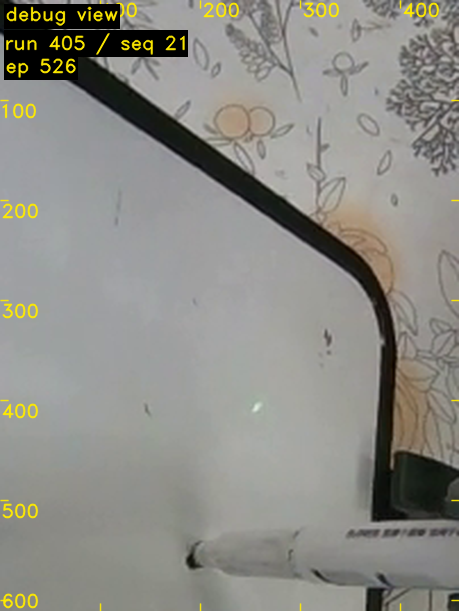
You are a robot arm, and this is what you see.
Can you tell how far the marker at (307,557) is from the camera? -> 15.0 centimeters.
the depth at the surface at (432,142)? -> 29.0 centimeters.
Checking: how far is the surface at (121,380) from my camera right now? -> 17.5 centimeters.
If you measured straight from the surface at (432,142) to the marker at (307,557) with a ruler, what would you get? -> 16.9 centimeters.
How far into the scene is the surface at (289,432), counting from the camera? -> 20.8 centimeters.
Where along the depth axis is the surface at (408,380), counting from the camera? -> 26.2 centimeters.
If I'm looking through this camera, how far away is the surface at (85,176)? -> 18.0 centimeters.
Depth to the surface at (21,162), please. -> 17.0 centimeters.
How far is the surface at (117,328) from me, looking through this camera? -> 17.7 centimeters.
